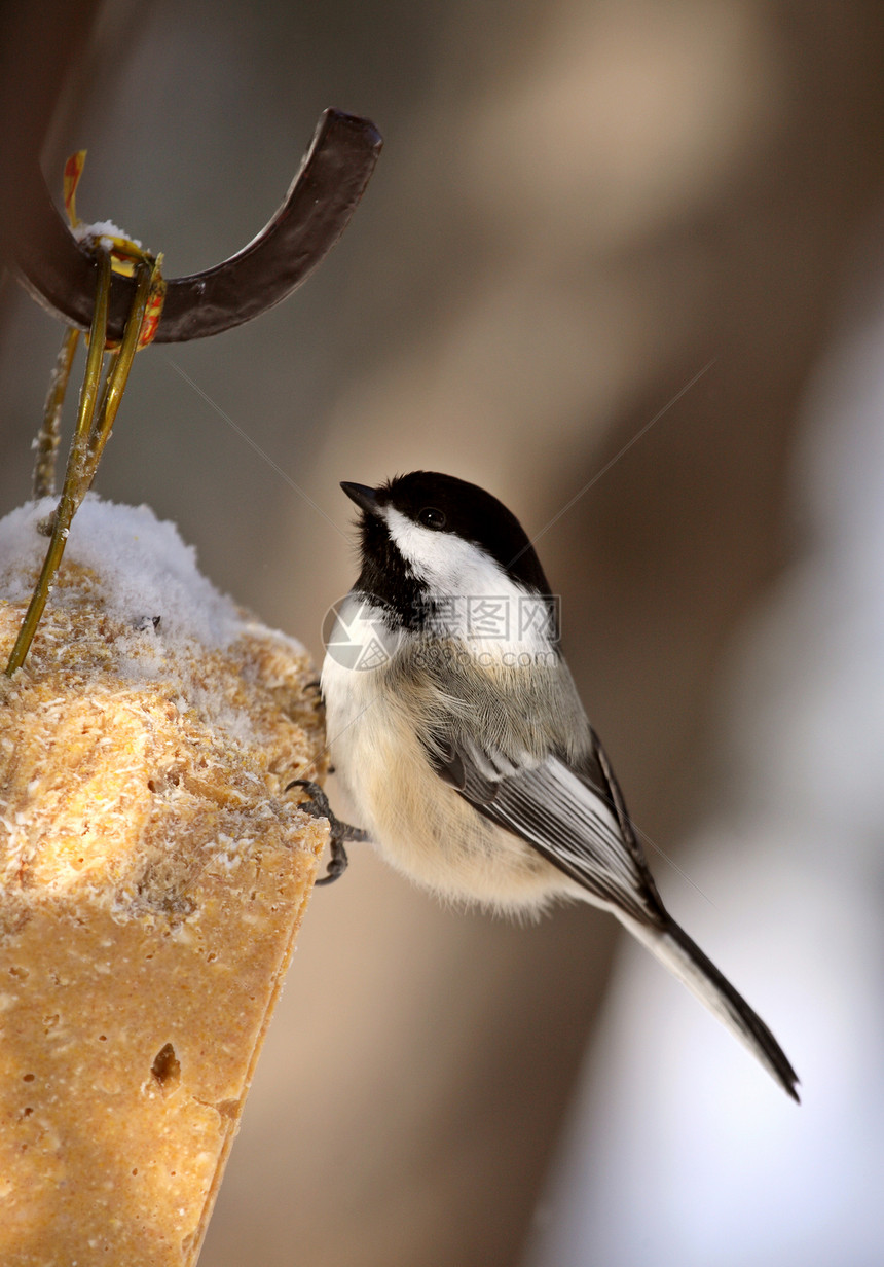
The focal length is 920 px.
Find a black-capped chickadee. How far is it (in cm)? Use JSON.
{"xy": [489, 730], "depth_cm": 16.1}
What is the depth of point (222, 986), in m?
0.104
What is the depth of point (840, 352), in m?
0.224
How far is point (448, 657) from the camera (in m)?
0.163
